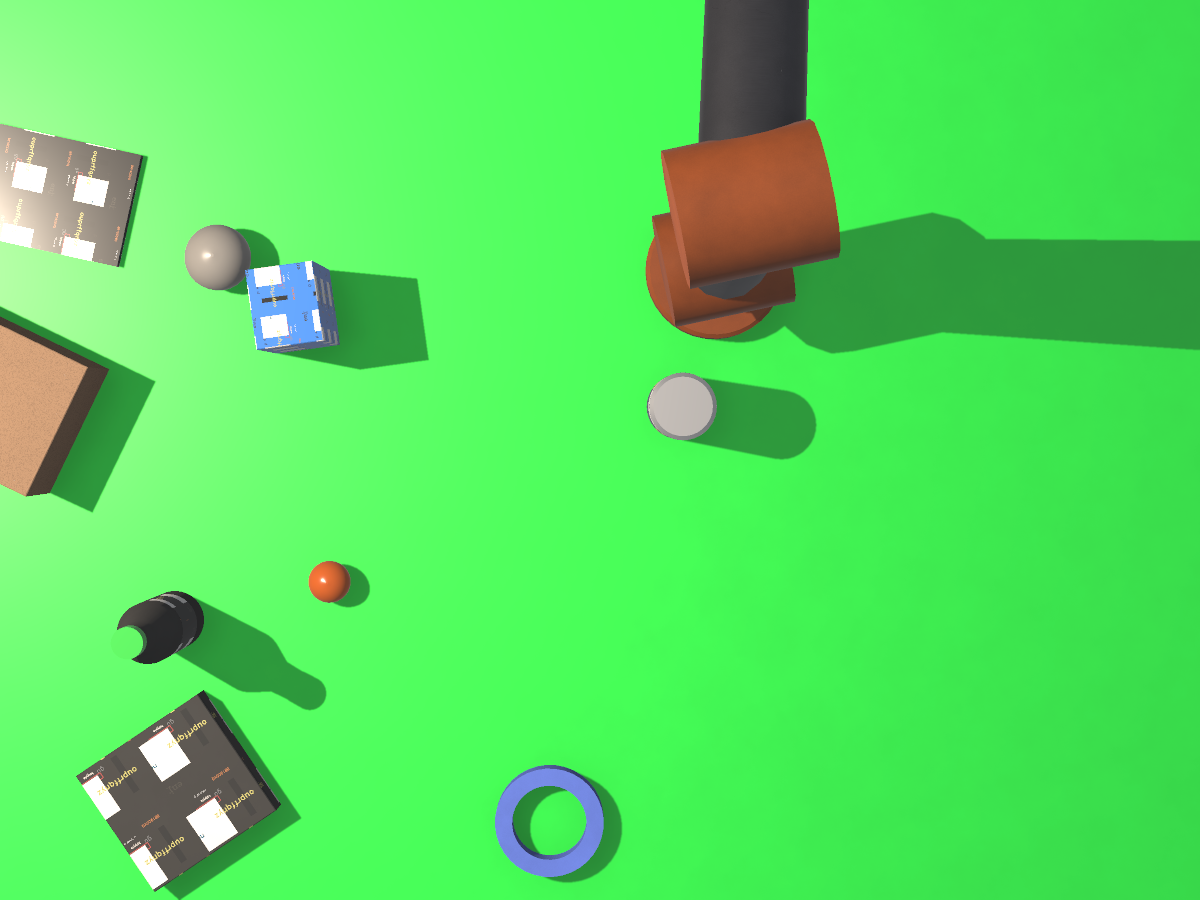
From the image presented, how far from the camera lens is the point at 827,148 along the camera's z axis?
7.413 ft

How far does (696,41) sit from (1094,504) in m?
0.63

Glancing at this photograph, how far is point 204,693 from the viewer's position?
7.422ft

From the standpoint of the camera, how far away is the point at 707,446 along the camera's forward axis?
7.429 ft

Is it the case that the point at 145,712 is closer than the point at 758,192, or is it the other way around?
the point at 758,192

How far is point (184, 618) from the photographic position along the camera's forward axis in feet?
7.12

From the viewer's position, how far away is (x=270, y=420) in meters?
2.26

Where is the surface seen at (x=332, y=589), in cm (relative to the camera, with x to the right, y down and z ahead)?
(-27.1, 14.1, 222.6)

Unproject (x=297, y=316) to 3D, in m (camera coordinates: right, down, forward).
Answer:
(-0.293, -0.129, 2.126)

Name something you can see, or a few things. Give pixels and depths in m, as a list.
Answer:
- box (179, 791): 2.234 m

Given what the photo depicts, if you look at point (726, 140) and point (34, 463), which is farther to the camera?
point (34, 463)

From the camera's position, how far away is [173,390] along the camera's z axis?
89.12 inches

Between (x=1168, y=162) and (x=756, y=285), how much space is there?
511mm

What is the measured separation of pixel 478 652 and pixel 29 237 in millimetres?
626

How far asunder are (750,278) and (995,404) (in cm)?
49.5

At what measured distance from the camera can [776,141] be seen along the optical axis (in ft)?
5.37

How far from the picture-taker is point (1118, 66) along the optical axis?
2258 millimetres
